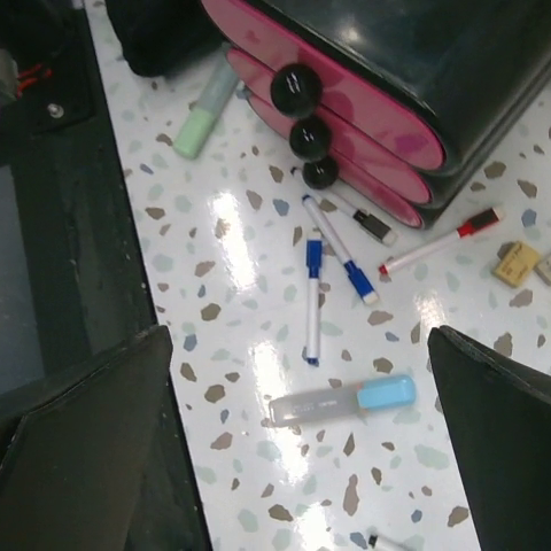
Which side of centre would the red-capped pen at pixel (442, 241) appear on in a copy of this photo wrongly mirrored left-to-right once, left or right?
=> left
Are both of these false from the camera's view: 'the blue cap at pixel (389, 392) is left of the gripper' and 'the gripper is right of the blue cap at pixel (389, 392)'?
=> yes
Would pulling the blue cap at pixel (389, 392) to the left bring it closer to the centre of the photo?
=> yes
